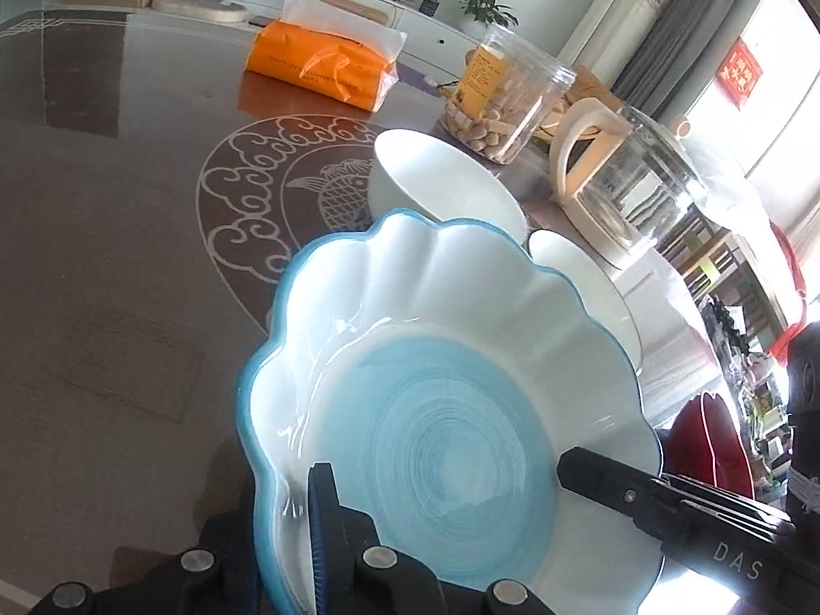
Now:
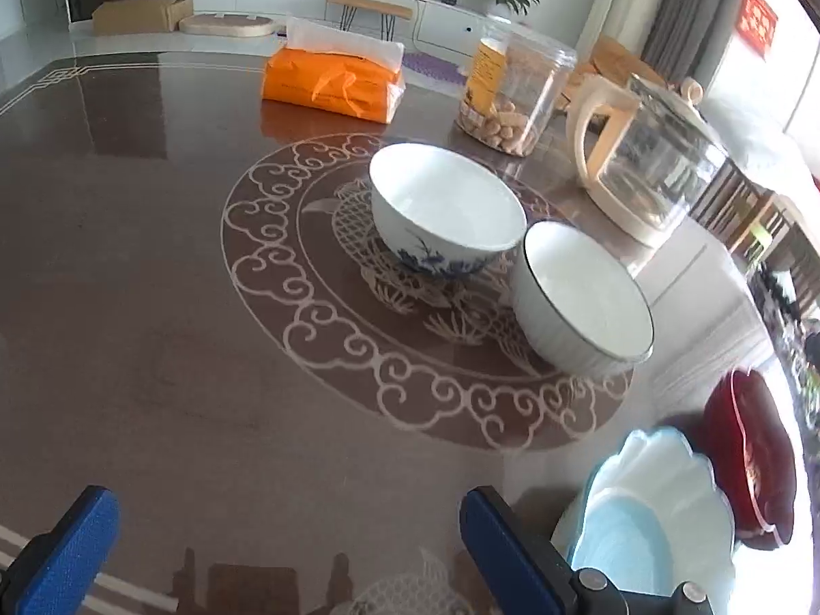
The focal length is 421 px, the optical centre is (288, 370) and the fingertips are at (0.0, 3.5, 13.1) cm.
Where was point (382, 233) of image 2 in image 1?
[376, 216]
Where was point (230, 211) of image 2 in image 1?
[207, 176]
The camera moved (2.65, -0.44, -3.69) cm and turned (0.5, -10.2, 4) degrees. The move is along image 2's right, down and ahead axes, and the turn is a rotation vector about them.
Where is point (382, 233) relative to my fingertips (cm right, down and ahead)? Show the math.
Match in image 1: (376, 216)
Lens distortion: small
With the camera's turn undone = (376, 216) rotated by (-0.5, 10.2, -4) degrees = (446, 203)
Parallax in x = 446 − 382 = 64 px
Pixels from centre = 446 − 288 = 158 px
Depth = (focal length × move right − pixels from centre × move ahead) ÷ parallax = (421 × 2.65 − 158 × (-3.69)) ÷ 64 = (1115.65 − (-583.02)) ÷ 64 = 1698.67 ÷ 64 = 26.5 cm
Right of the camera ≈ 6.3 cm
Down from the camera ≈ -9.2 cm
From the fingertips = (right, down, depth) − fingertips = (6.3, -9.2, 26.5) − (0.0, 3.5, 13.1) = (6.3, -12.7, 13.4) cm
Is that point where the fingertips would close? no
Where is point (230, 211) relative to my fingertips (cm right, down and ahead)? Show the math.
Match in image 1: (207, 176)
Lens distortion: too large to triangulate
Estimated depth ≈ 29.6 cm
Right of the camera ≈ -4.3 cm
Down from the camera ≈ -11.8 cm
From the fingertips = (right, down, depth) − fingertips = (-4.3, -11.8, 29.6) − (0.0, 3.5, 13.1) = (-4.3, -15.3, 16.5) cm
Is that point where the fingertips would close? no
